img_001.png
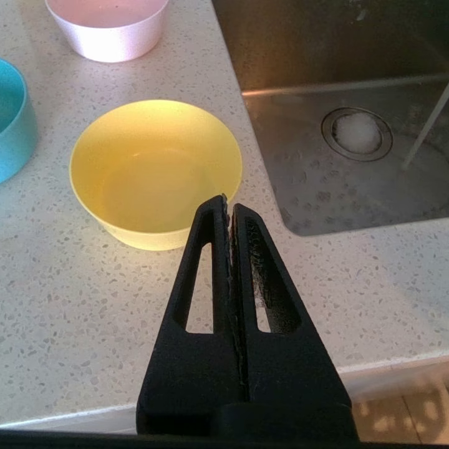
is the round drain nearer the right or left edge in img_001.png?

right

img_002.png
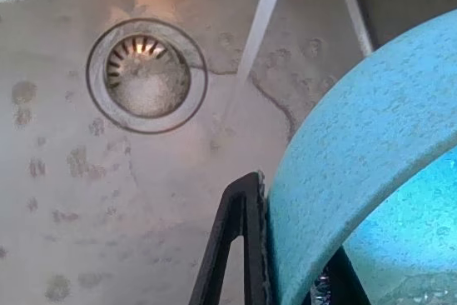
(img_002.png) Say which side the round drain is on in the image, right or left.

left

